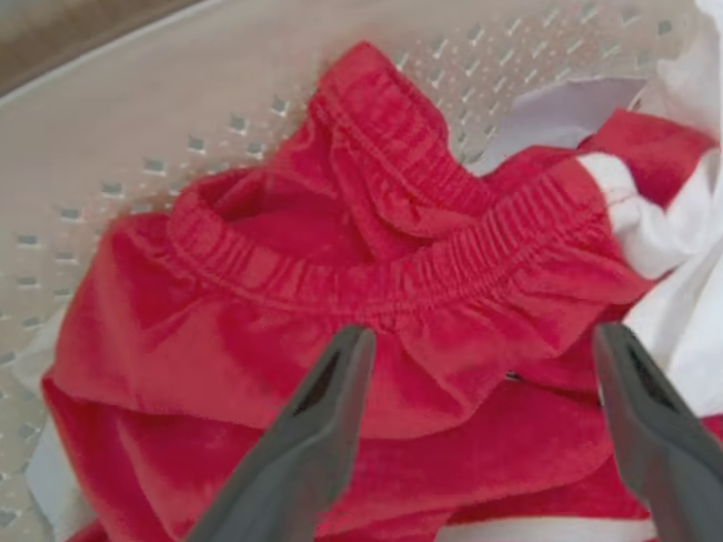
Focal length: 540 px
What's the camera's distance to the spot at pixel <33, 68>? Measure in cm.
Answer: 12.7 cm
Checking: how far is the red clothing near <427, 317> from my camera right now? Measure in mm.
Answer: 135 mm
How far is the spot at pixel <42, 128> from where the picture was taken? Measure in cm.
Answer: 14.1 cm
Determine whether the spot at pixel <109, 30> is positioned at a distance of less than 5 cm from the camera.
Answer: no
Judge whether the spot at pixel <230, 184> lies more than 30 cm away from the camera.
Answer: no
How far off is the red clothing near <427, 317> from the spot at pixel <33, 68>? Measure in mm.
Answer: 100 mm
